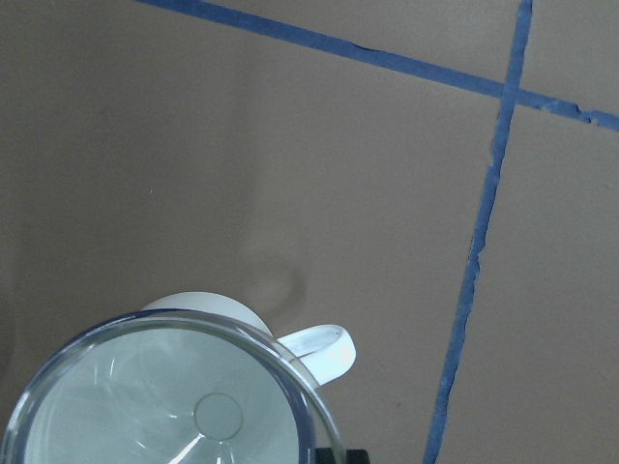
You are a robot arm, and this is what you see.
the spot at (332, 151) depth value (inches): 10.4
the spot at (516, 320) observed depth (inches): 11.0
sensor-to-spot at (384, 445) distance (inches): 10.7
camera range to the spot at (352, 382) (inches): 10.6
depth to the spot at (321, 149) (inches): 10.4
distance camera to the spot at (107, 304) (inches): 9.9
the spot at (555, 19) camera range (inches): 11.0
